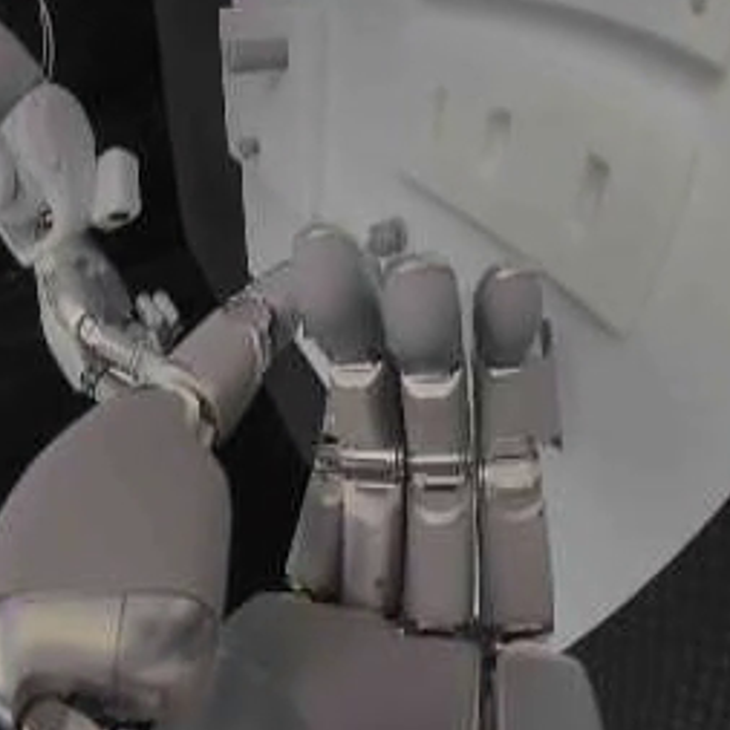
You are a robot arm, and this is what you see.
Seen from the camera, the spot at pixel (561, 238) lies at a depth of 115 millimetres.
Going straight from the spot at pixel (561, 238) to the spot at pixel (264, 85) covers 204 millimetres.
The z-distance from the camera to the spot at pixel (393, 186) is 181 millimetres.
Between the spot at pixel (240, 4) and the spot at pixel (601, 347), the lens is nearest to the spot at pixel (601, 347).
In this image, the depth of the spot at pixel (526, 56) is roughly 110 millimetres.
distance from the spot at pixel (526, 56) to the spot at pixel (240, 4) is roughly 238 millimetres
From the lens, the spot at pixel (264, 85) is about 227 millimetres away.
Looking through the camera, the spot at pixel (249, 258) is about 386 millimetres away.
